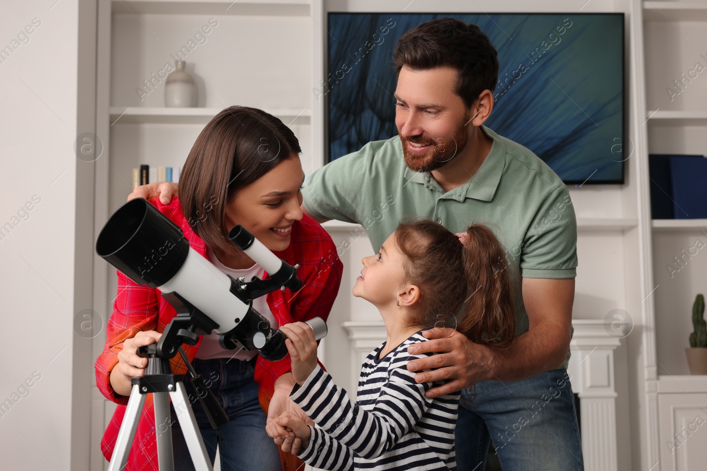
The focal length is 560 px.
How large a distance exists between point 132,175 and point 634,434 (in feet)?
8.95

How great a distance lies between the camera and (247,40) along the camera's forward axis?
2.77 meters

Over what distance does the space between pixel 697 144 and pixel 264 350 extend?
279 cm

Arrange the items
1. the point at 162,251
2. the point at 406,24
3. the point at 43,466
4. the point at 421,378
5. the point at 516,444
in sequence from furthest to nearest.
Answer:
the point at 406,24 > the point at 43,466 > the point at 516,444 > the point at 421,378 > the point at 162,251

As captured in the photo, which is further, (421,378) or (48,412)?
(48,412)

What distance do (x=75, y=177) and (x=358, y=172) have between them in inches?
55.6

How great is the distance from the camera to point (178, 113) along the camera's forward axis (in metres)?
2.60

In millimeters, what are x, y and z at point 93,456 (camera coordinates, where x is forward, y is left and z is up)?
(2453, 1139, -966)

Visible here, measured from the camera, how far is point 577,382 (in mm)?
2568

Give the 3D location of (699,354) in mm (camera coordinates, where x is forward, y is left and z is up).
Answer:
(2619, -1614, -557)

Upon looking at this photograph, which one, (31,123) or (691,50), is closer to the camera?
(31,123)

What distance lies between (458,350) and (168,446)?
0.53 metres

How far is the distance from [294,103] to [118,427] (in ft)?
6.35

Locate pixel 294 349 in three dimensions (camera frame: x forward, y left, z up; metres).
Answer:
(0.92, 0.10, -0.19)

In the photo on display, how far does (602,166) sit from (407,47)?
5.50ft

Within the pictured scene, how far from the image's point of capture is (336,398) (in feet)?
3.13

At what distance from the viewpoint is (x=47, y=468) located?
2197mm

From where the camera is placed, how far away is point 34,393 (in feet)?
7.22

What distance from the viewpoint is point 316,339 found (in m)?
1.00

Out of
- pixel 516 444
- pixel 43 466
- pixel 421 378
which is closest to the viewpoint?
pixel 421 378

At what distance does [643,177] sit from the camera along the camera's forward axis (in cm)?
266

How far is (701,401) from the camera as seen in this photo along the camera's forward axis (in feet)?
8.54
